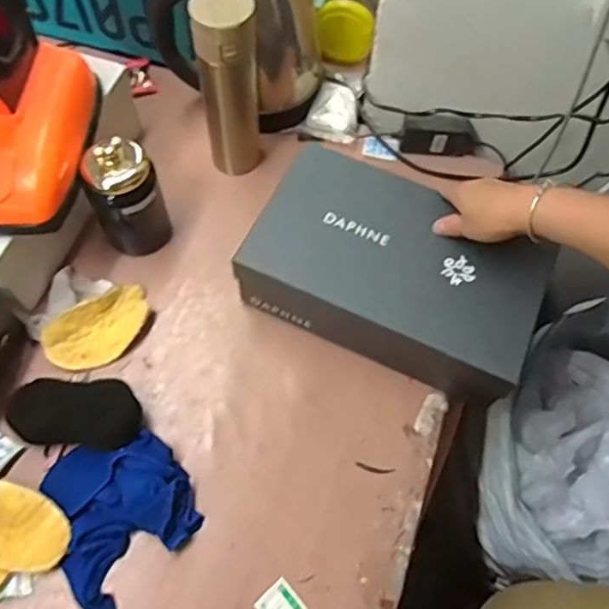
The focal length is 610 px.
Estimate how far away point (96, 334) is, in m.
0.656
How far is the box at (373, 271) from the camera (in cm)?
65.5
